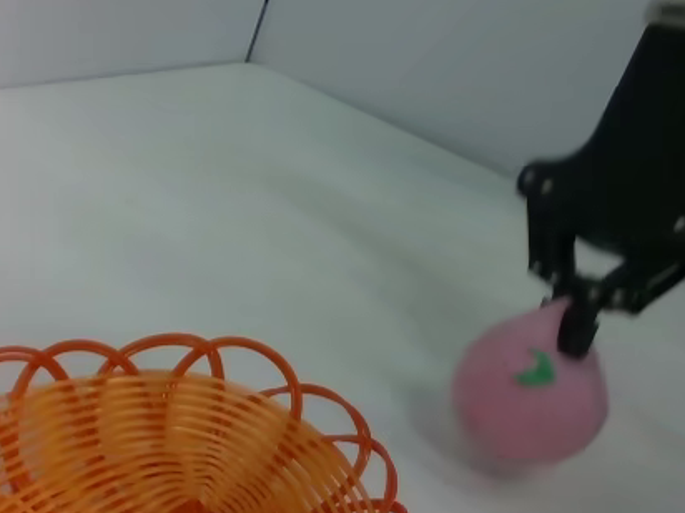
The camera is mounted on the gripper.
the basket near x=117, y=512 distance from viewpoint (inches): 11.9
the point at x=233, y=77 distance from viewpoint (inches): 33.0
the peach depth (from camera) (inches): 15.3
